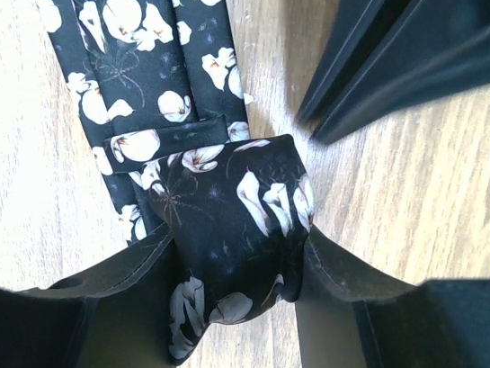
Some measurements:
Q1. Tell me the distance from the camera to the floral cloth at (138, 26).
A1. 5.0 inches.

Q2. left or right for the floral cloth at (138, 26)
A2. Left.

